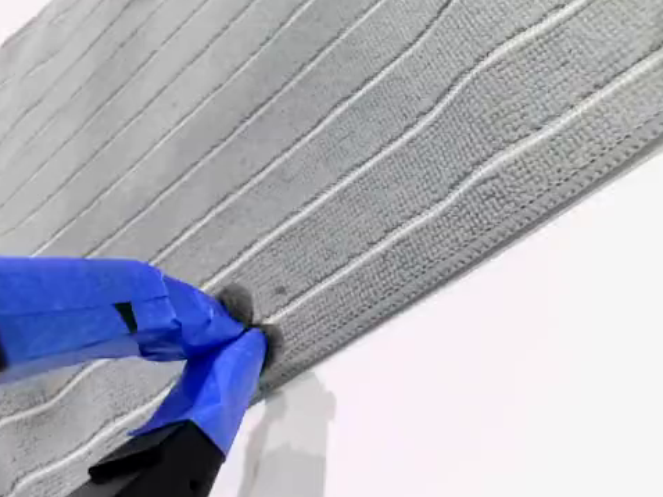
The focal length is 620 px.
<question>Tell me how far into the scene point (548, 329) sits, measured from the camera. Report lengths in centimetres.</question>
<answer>Approx. 12.2 cm.</answer>
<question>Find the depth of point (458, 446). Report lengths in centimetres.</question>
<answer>Approx. 12.5 cm.</answer>
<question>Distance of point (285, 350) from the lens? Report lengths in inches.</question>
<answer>Approx. 6.2 in.</answer>
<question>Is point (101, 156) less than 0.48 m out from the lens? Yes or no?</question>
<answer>Yes.</answer>
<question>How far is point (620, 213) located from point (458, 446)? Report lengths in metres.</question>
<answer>Approx. 0.055 m.</answer>
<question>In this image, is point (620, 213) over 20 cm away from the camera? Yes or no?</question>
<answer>No.</answer>
